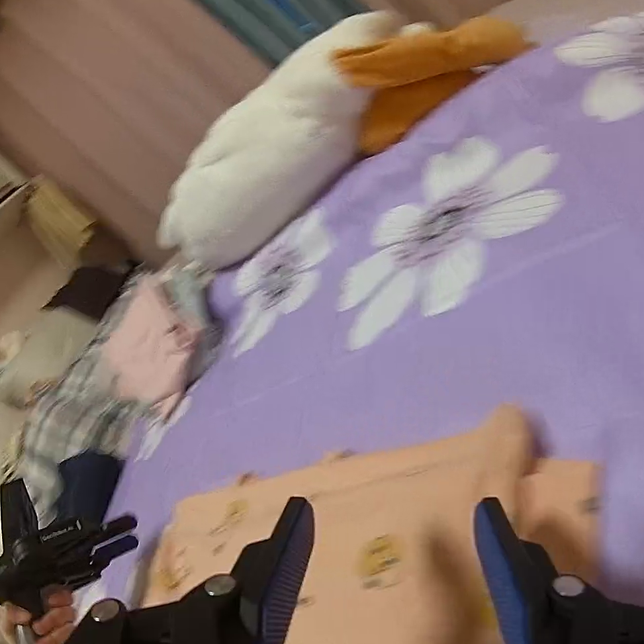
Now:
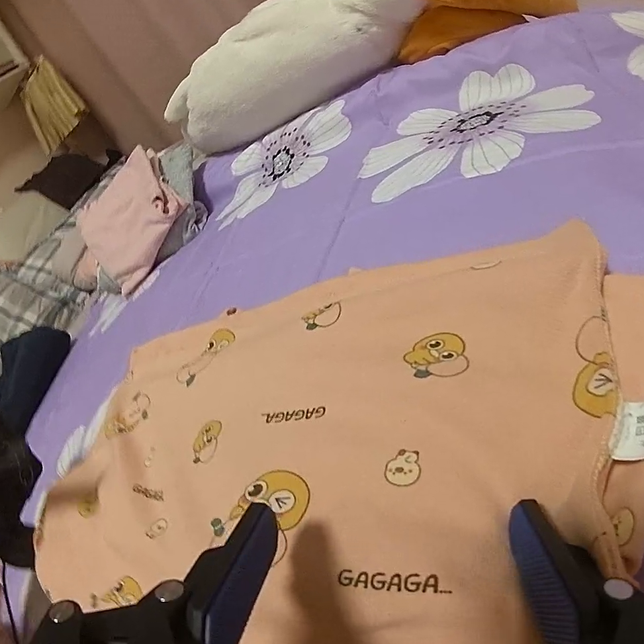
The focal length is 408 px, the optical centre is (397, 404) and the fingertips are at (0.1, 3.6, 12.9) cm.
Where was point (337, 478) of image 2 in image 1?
out of view
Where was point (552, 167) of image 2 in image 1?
[507, 294]
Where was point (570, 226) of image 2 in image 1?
[494, 418]
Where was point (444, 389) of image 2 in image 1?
[390, 596]
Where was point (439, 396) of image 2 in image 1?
[387, 603]
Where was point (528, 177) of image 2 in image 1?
[484, 312]
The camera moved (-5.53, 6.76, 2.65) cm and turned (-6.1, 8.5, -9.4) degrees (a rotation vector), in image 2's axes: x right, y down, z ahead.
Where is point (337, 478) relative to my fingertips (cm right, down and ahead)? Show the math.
In image 1: out of view, so can't triangulate
Estimated depth ~ 13.8 cm
Right of the camera = (x - centre x) * depth / focal length = (337 - 397) * 13.8 / 408 = -2.0 cm
Down from the camera = (y - centre y) * depth / focal length = (478 - 404) * 13.8 / 408 = 2.5 cm
From the fingertips = (right, down, depth) - fingertips = (-2.0, 2.5, 13.8) - (0.1, 3.6, 12.9) = (-2.1, -1.1, 0.9) cm
Between the fingers? maybe
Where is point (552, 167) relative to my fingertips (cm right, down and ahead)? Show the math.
In image 1: (507, 294)
Lens distortion: too large to triangulate
Estimated depth ~ 21.9 cm
Right of the camera ~ 10.1 cm
Down from the camera ~ -15.5 cm
From the fingertips = (right, down, depth) - fingertips = (10.1, -15.5, 21.9) - (0.1, 3.6, 12.9) = (10.0, -19.1, 9.0) cm
Between the fingers? no
